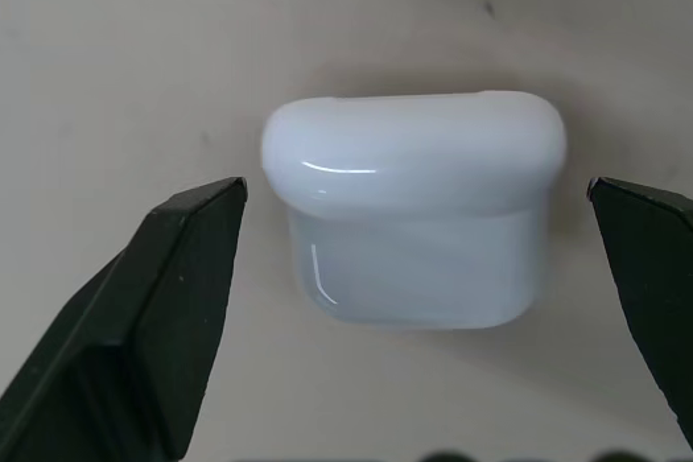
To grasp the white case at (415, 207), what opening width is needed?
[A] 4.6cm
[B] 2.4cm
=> [A]
